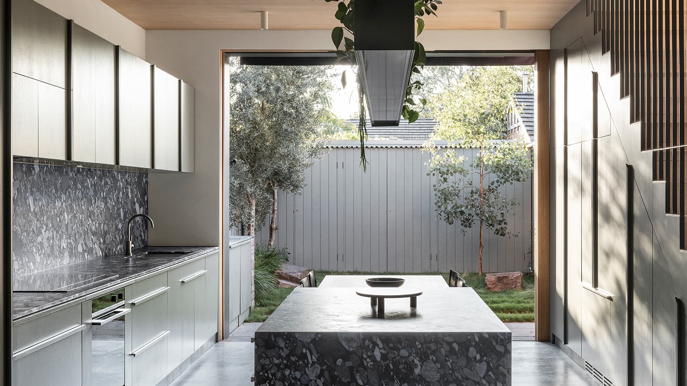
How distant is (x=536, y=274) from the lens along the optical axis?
18.8 feet

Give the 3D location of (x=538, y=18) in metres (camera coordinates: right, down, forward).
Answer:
(1.68, -1.50, 5.31)

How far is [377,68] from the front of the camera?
208 cm

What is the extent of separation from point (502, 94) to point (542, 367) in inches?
189

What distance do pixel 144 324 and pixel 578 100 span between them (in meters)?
3.54

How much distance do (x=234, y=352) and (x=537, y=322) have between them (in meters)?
2.75

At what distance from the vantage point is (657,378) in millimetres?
3302

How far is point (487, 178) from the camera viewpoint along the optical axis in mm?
8938

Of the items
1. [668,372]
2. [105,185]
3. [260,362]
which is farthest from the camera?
[105,185]

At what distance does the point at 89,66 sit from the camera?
12.3 ft

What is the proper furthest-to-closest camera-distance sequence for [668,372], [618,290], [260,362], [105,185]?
1. [105,185]
2. [618,290]
3. [668,372]
4. [260,362]

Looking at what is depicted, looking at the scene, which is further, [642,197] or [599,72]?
[599,72]

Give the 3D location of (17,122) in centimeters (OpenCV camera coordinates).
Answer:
(-145, -31, 290)

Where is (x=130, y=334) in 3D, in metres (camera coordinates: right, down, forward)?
(-1.22, 0.82, 3.69)

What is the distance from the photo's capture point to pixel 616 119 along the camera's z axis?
3.94 metres

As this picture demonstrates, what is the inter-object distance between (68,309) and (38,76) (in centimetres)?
113

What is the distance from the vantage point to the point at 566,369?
471 centimetres

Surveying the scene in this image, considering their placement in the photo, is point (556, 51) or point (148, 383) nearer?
point (148, 383)

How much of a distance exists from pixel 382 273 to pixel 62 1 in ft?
19.0

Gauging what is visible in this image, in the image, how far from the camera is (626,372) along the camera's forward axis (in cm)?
369

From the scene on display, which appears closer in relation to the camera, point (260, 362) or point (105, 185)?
point (260, 362)

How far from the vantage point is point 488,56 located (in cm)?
579

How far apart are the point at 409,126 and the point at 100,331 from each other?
10.3 metres
